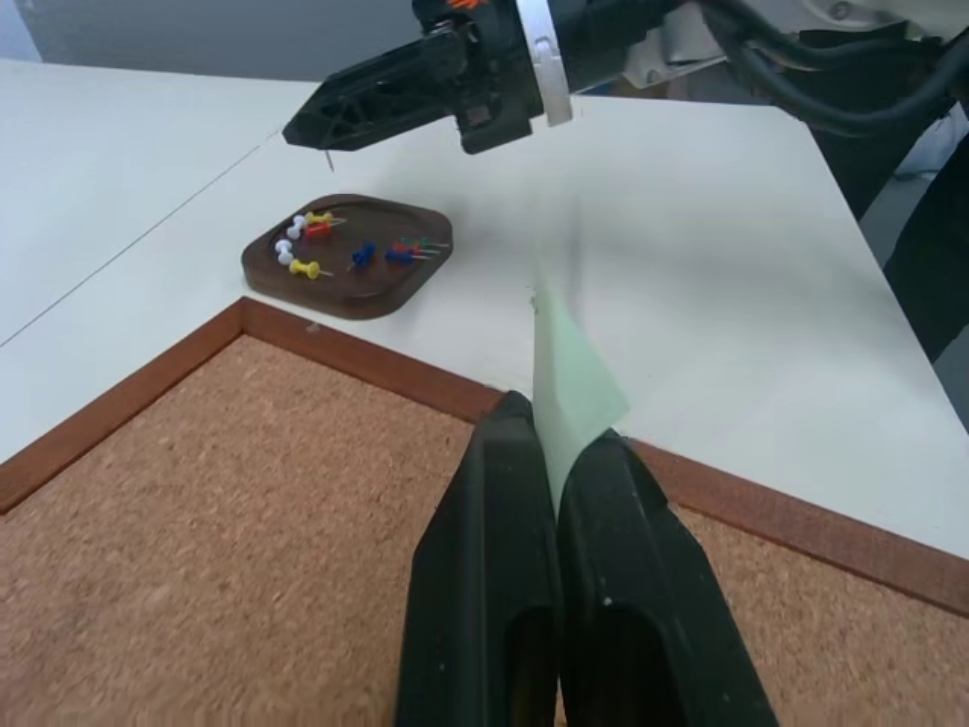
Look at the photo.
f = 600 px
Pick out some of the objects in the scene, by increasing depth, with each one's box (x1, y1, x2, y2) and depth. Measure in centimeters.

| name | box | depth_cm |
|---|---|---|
| cork board | [0, 336, 969, 724] | 17.0 |
| dark brown wooden tray | [242, 194, 453, 320] | 27.2 |
| push pin | [347, 241, 375, 270] | 28.7 |
| push pin | [385, 250, 432, 264] | 28.9 |
| push pin | [274, 238, 294, 267] | 29.4 |

